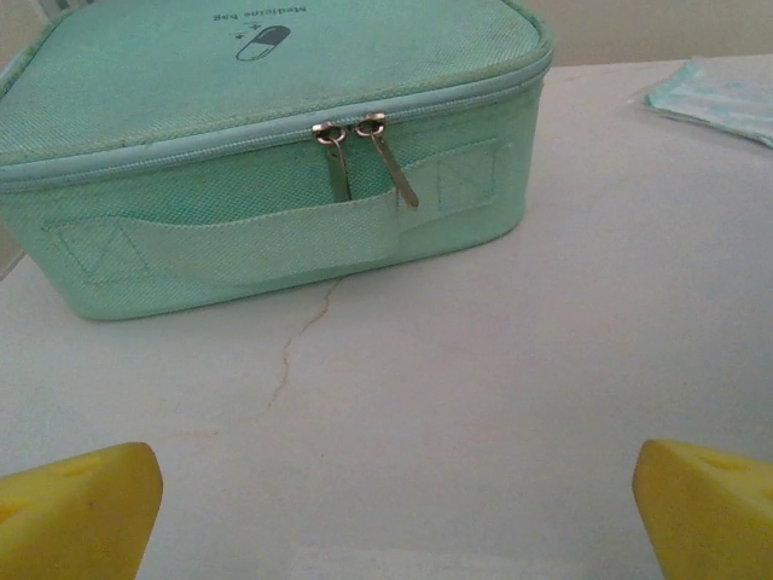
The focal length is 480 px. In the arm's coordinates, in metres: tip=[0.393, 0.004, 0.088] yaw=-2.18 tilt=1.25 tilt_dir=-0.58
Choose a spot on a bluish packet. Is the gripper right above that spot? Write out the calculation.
Bluish packet: at (719, 103)
Spot straight below the gripper: (414, 573)
Gap right in the picture ≈ 0.209 m
Gap up in the picture ≈ 0.259 m
Picture right, in the arm's axes = (cos(yaw), sin(yaw)) = (cos(-2.18), sin(-2.18)) = (-0.572, -0.820)
Picture up, in the arm's axes = (-sin(yaw), cos(yaw)) = (0.820, -0.572)
Move = gap right · picture right + gap up · picture up = 0.209 · (-0.572, -0.820) + 0.259 · (0.820, -0.572) = (0.093, -0.320) m
Target = tip + move = (0.393, 0.004) + (0.093, -0.320) = (0.486, -0.316) m
Distance to move = √(0.093² + (-0.320)²) = 0.333 m
Lined up (within 0.02 m)? 0.333 ≥ 0.02, so no
